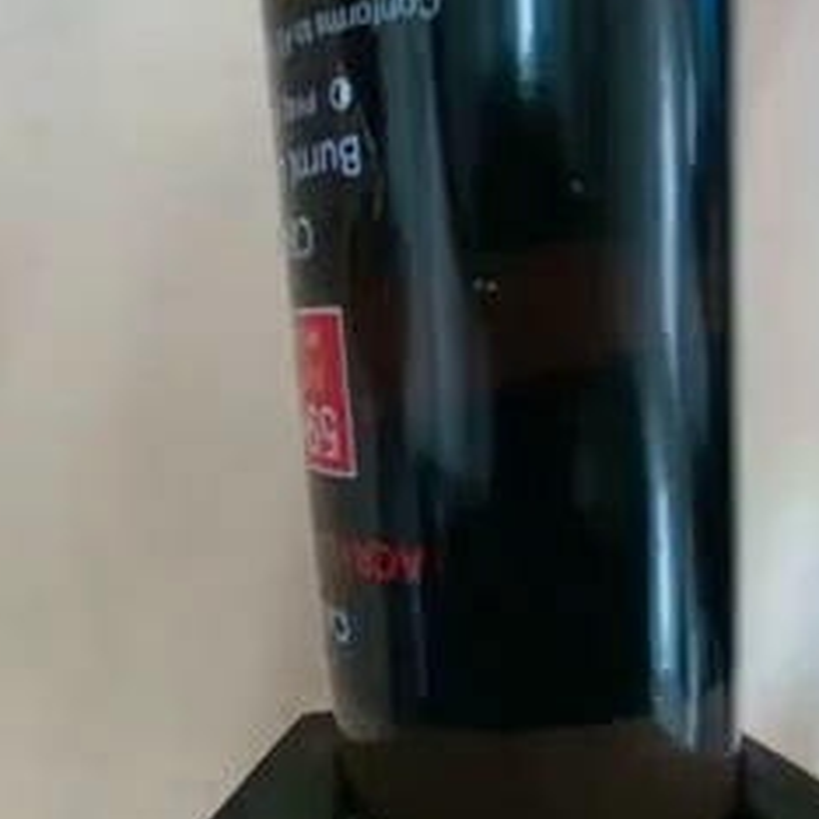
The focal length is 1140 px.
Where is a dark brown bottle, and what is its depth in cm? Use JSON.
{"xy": [502, 110], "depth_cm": 6.8}
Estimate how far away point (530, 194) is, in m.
0.07
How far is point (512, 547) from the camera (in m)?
0.07
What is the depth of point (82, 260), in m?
0.14
